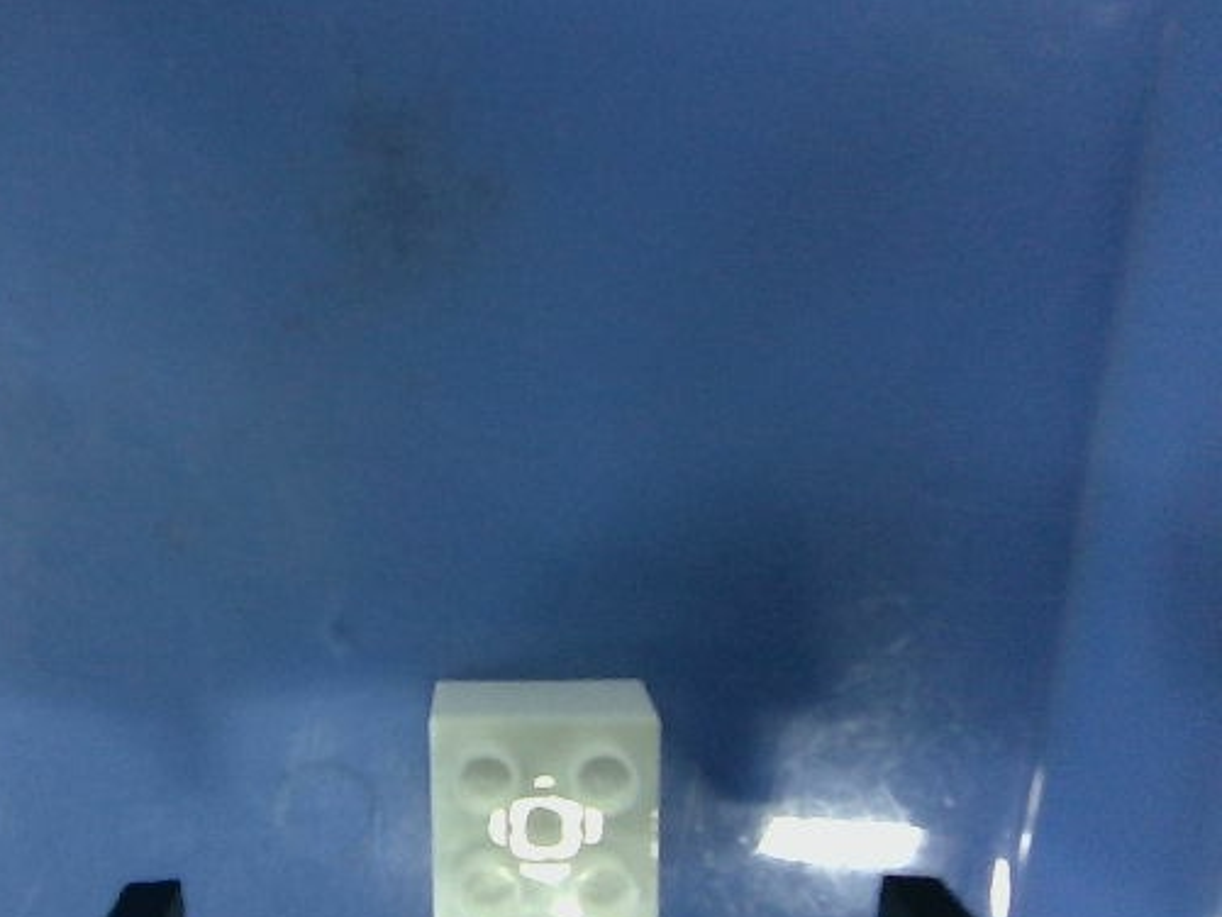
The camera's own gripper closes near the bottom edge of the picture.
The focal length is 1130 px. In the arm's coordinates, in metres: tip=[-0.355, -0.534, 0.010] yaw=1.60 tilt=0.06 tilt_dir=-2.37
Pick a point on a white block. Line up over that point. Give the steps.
White block: at (542, 764)
Spot straight below the gripper: (535, 893)
Offset right in the picture ≈ 0.001 m
Offset up in the picture ≈ 0.021 m
Picture right, in the arm's axes = (cos(yaw), sin(yaw)) = (cos(1.60), sin(1.60)) = (-0.029, 1.000)
Picture up, in the arm's axes = (-sin(yaw), cos(yaw)) = (-1.000, -0.029)
Move = offset right · picture right + offset up · picture up = 0.001 · (-0.029, 1.000) + 0.021 · (-1.000, -0.029) = (-0.021, 0.000) m
Target = tip + move = (-0.355, -0.534) + (-0.021, 0.000) = (-0.376, -0.534) m
Distance to move = √((-0.021)² + 0.000²) = 0.021 m
Lined up before moving (within 0.02 m)? 0.021 ≥ 0.02, so no
